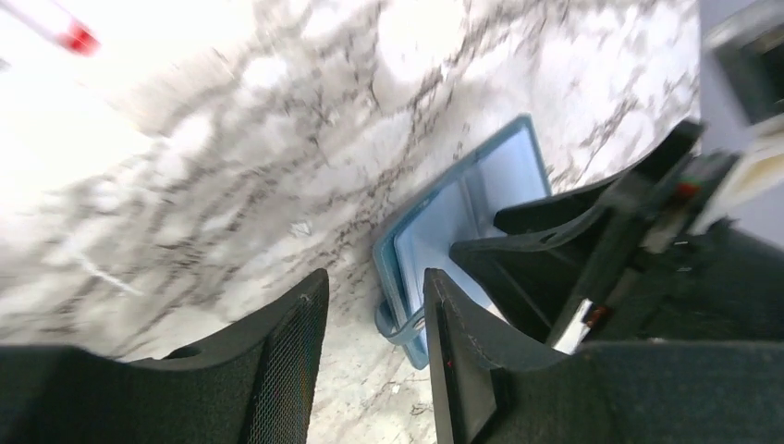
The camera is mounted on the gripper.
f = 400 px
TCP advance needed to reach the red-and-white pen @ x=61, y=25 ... 5.3 cm.
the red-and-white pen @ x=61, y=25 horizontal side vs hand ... Left.
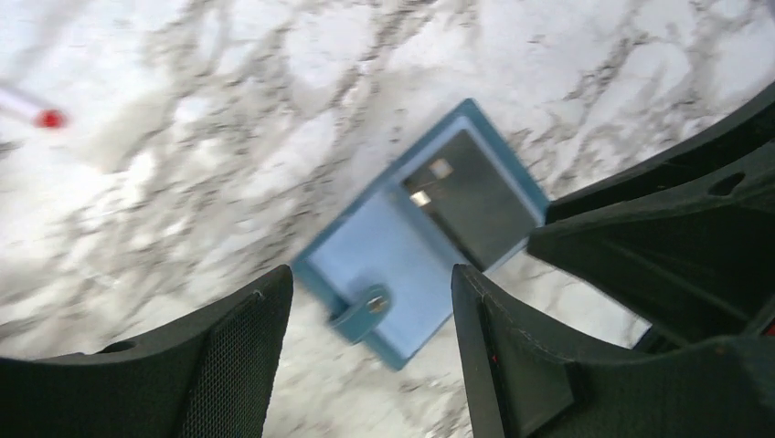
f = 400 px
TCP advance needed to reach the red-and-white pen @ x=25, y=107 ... 9.0 cm.
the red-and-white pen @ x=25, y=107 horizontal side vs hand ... Left.
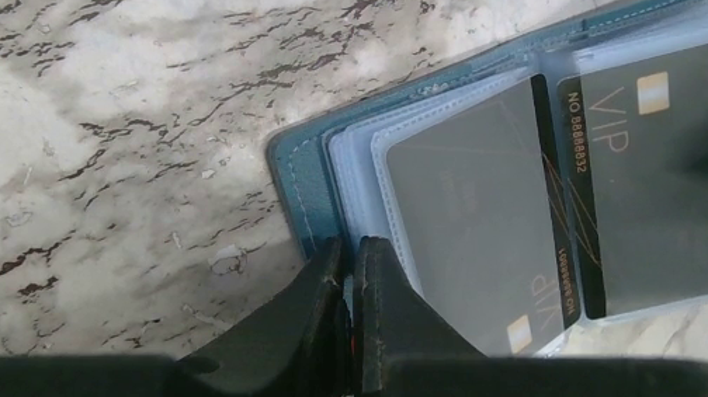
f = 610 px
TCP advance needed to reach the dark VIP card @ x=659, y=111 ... 4.0 cm.
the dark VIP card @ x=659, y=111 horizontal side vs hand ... Right.
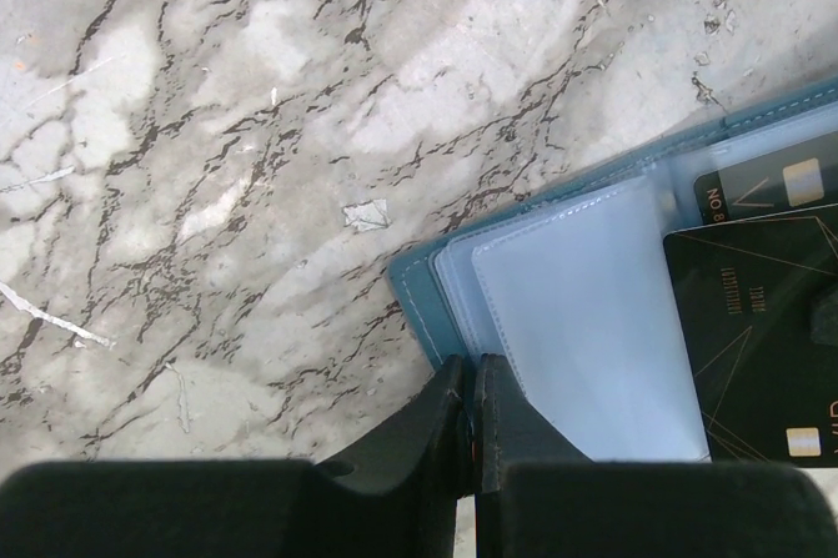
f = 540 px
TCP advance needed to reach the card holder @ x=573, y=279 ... 1.8 cm.
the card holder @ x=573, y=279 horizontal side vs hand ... Right.
